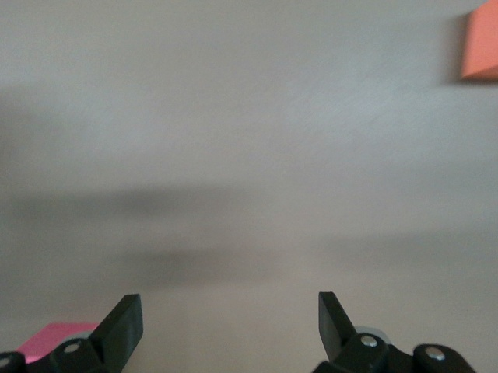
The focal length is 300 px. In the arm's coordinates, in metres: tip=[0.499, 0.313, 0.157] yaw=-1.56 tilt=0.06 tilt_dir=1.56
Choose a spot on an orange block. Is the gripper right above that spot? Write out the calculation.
Orange block: at (479, 66)
Where the gripper would land: (248, 225)
Error right in the picture ≈ 0.221 m
Error up in the picture ≈ 0.156 m
Picture right, in the arm's axes = (cos(yaw), sin(yaw)) = (cos(-1.56), sin(-1.56)) = (0.011, -1.000)
Picture up, in the arm's axes = (-sin(yaw), cos(yaw)) = (1.000, 0.011)
Move = error right × picture right + error up × picture up = 0.221 × (0.011, -1.000) + 0.156 × (1.000, 0.011) = (0.158, -0.219) m
Goal = tip + move = (0.499, 0.313) + (0.158, -0.219) = (0.657, 0.094) m
Length of the move = √(0.158² + (-0.219)²) = 0.270 m
Lined up (within 0.02 m)? 0.270 ≥ 0.02, so no
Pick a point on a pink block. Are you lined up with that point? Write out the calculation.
Pink block: at (40, 345)
Where the gripper would land: (248, 225)
Error right in the picture ≈ -0.213 m
Error up in the picture ≈ -0.116 m
Picture right, in the arm's axes = (cos(yaw), sin(yaw)) = (cos(-1.56), sin(-1.56)) = (0.011, -1.000)
Picture up, in the arm's axes = (-sin(yaw), cos(yaw)) = (1.000, 0.011)
Move = error right × picture right + error up × picture up = -0.213 × (0.011, -1.000) + (-0.116) × (1.000, 0.011) = (-0.118, 0.212) m
Goal = tip + move = (0.499, 0.313) + (-0.118, 0.212) = (0.381, 0.525) m
Length of the move = √((-0.118)² + 0.212²) = 0.243 m
Lined up (within 0.02 m)? 0.243 ≥ 0.02, so no
